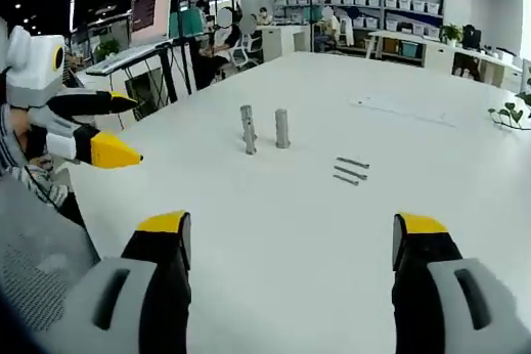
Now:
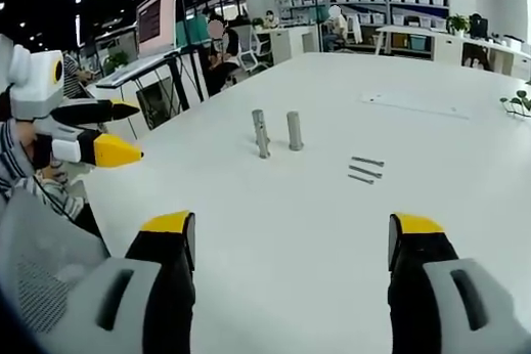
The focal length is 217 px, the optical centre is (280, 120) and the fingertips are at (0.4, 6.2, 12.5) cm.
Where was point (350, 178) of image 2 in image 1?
[335, 179]
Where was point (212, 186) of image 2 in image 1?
[200, 182]
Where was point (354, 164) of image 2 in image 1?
[339, 164]
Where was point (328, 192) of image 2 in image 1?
[314, 192]
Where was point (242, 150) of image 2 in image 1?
[230, 147]
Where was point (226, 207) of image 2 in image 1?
[215, 203]
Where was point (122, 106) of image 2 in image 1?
[121, 100]
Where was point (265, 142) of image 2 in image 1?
[252, 138]
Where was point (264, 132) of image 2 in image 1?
[251, 128]
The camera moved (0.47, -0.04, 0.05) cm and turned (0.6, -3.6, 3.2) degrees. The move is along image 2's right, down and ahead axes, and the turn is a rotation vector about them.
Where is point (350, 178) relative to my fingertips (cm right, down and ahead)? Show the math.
In image 1: (335, 179)
Lens distortion: small
With the camera's turn undone = (335, 179) rotated by (-0.6, 3.6, -3.2) degrees = (353, 179)
Shift in x = 353 - 350 = 3 px, too small to triangulate
Depth: about 28.6 cm
Right of the camera: about 9.8 cm
Down from the camera: about 8.2 cm
Offset = (right, down, depth) - fingertips = (9.8, 8.2, 28.6) - (0.4, 6.2, 12.5) = (9.4, 2.0, 16.1) cm
Would closing now pinch that exact spot? no
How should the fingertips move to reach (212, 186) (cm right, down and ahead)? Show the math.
In image 1: (200, 182)
Lens distortion: small
With the camera's turn undone = (200, 182) rotated by (-0.6, 3.6, -3.2) degrees = (218, 187)
Shift in x = 218 - 212 = 6 px, too small to triangulate
Depth: about 30.3 cm
Right of the camera: about -10.2 cm
Down from the camera: about 9.9 cm
Offset = (right, down, depth) - fingertips = (-10.2, 9.9, 30.3) - (0.4, 6.2, 12.5) = (-10.6, 3.7, 17.8) cm
Would closing now pinch that exact spot? no
